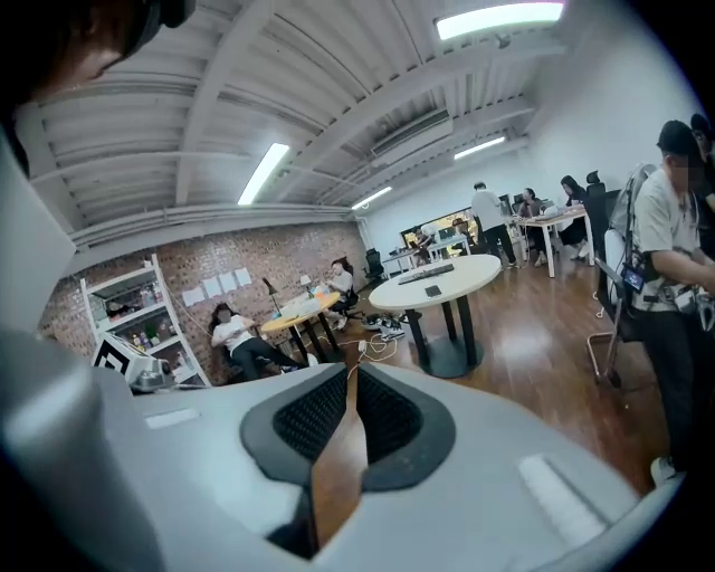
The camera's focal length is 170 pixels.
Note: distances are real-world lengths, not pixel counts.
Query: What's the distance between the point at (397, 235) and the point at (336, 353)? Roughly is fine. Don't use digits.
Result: four hundred thirty-seven centimetres
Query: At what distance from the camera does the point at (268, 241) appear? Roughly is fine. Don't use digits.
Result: three hundred seven centimetres
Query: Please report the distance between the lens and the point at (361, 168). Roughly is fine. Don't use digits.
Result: three hundred centimetres
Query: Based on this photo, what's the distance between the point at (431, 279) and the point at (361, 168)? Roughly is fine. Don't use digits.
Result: two hundred ninety-eight centimetres
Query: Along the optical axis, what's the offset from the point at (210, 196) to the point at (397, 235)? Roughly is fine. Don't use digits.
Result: three hundred twenty-eight centimetres
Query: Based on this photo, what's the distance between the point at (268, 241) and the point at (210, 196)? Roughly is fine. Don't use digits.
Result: one hundred thirty-four centimetres
